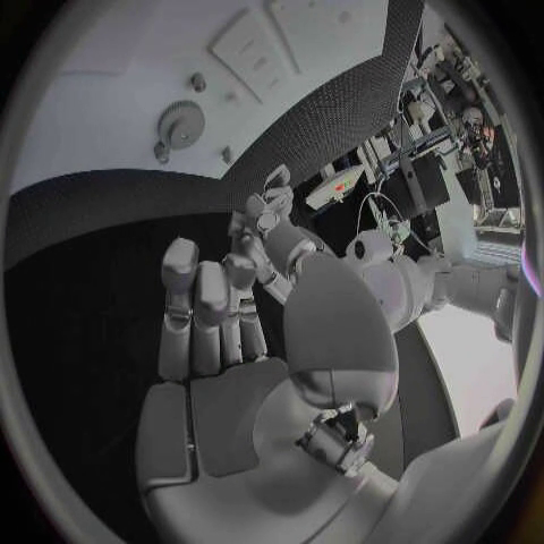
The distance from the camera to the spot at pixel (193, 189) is 11.5 in.
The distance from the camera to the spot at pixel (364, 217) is 84.0 in.
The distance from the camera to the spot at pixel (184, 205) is 12.8 in.
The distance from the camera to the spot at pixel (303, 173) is 20.1 in.
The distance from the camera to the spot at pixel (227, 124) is 7.3 in.
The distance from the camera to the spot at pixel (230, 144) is 9.0 in.
